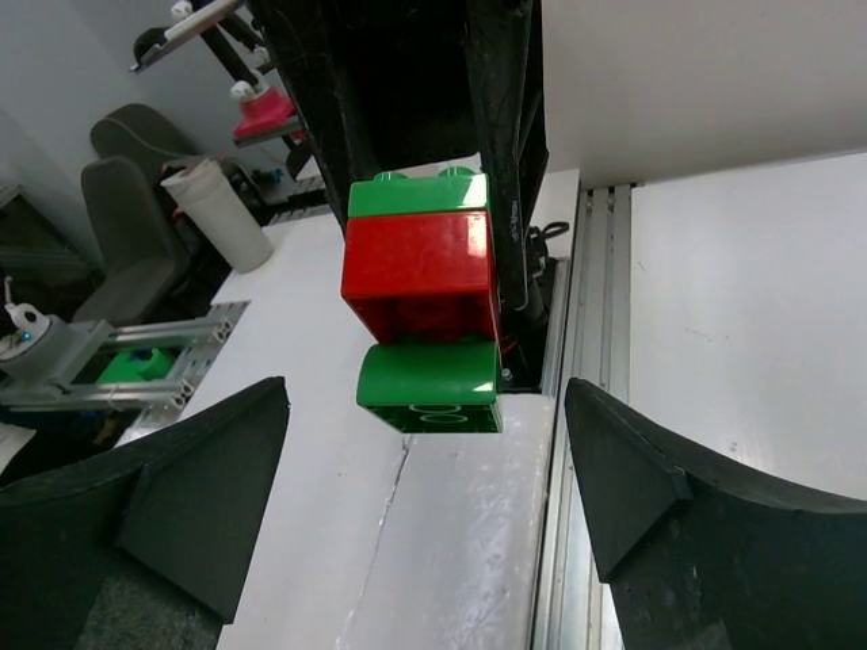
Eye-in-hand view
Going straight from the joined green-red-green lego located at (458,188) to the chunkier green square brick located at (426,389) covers 0.045 m.
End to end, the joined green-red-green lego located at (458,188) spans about 0.031 m.
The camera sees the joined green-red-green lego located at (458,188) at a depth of 0.117 m.
